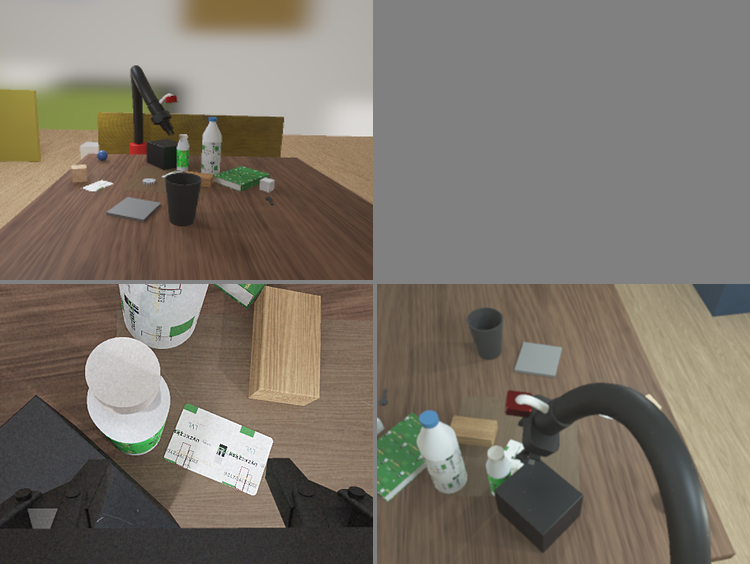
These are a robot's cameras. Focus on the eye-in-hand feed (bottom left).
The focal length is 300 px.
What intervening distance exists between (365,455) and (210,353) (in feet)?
0.569

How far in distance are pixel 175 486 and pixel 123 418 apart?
0.127 metres

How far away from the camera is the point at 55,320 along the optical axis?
0.866ft

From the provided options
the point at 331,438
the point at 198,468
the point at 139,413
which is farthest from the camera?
the point at 331,438

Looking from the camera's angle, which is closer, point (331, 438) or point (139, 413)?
point (139, 413)

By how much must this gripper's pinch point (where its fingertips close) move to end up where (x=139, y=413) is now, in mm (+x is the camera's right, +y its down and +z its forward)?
(-23, -22, 23)

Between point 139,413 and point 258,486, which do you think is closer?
point 139,413

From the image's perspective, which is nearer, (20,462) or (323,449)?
(20,462)

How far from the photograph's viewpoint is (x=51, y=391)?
0.252 meters

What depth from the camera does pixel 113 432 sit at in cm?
15.2

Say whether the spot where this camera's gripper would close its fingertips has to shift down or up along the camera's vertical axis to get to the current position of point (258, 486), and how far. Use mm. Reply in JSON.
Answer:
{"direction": "down", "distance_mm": 37}

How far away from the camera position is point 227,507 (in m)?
0.253

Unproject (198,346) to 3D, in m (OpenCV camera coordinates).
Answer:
(0.011, -0.072, 0.277)

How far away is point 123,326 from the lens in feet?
0.890

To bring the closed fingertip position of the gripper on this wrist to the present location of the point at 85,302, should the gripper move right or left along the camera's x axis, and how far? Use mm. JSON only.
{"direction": "left", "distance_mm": 93}

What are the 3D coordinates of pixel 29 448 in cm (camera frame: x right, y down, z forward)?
(-8.2, 1.3, 15.6)

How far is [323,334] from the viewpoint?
0.975ft

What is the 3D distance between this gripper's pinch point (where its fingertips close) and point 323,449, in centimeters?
20.3

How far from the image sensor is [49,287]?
0.269 metres

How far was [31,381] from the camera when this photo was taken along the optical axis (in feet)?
0.824

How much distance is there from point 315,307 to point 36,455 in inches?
10.04

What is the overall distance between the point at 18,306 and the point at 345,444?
321 millimetres

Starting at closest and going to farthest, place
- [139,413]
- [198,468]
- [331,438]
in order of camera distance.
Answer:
[139,413] → [198,468] → [331,438]

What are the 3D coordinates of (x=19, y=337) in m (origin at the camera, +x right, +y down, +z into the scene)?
(-0.145, -0.075, 0.257)

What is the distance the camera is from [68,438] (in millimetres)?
159

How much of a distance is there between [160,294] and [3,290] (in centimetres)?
16.5

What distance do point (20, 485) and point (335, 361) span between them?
28.7cm
